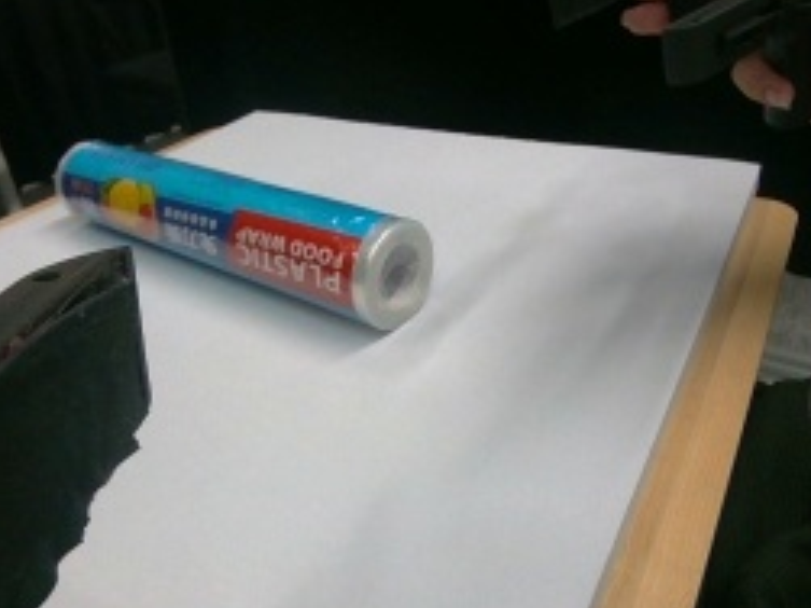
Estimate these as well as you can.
the roll span across = 0.058 m
depth at the roll = 0.414 m
